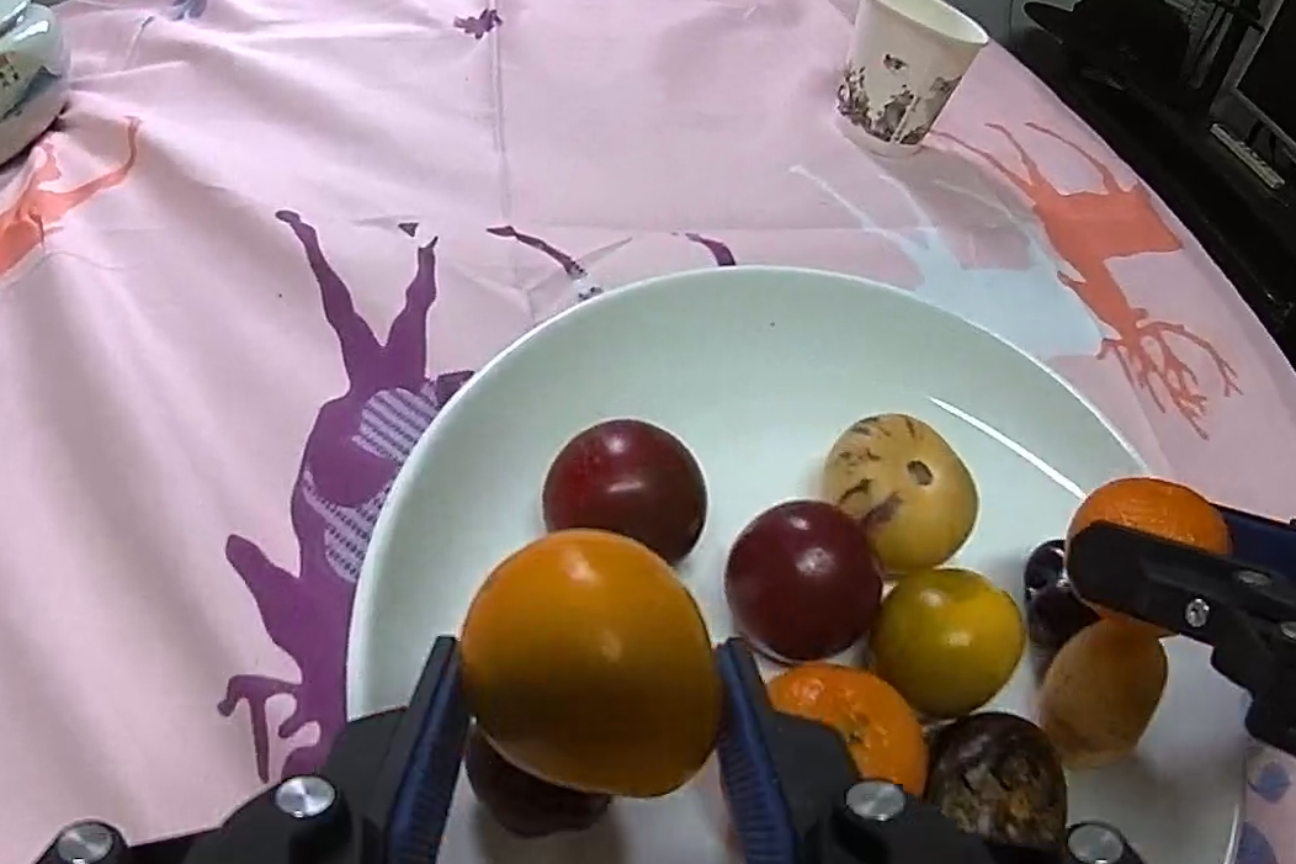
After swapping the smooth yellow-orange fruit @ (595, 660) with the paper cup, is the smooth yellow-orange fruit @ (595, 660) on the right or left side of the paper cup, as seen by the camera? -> right
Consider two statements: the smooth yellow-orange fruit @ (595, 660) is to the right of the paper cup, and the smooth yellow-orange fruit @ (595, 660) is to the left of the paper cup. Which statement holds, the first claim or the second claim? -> the second claim
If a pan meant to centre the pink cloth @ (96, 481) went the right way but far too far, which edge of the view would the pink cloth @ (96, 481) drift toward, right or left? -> right
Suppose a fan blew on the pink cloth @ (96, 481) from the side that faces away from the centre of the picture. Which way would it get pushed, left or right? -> right
